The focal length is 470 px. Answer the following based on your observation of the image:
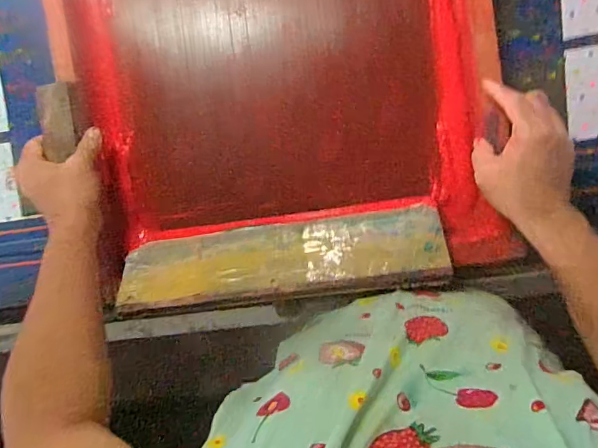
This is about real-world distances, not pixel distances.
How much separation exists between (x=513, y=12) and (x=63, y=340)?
2.095 feet

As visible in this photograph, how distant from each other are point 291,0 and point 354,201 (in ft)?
0.858

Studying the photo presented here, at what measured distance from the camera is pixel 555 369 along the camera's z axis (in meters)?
0.426

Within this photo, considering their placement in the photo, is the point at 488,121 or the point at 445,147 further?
the point at 445,147

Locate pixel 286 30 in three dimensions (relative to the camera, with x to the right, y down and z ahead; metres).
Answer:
(-0.015, -0.243, 0.594)

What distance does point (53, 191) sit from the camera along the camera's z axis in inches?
21.40

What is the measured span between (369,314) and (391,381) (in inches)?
4.74

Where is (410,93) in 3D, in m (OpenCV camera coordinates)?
(0.137, -0.161, 0.583)

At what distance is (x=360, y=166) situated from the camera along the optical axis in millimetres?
612

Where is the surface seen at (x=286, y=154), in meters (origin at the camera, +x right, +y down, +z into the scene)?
(-0.016, -0.092, 0.623)

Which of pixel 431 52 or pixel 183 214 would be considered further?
pixel 183 214

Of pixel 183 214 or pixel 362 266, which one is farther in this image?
pixel 183 214

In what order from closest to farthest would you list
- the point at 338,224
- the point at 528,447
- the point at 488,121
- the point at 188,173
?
the point at 528,447 → the point at 488,121 → the point at 338,224 → the point at 188,173

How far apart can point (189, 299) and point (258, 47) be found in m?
0.324

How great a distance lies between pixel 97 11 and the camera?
619 millimetres

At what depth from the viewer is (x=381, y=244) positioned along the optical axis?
54.5 cm

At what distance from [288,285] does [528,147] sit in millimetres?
286

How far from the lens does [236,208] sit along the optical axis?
63.3 centimetres

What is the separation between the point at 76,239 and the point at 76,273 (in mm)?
39

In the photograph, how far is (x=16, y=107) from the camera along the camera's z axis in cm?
64.8

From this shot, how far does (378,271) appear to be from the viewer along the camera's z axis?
526 millimetres

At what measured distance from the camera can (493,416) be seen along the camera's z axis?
32.1 cm

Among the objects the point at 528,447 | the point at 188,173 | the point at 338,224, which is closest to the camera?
the point at 528,447
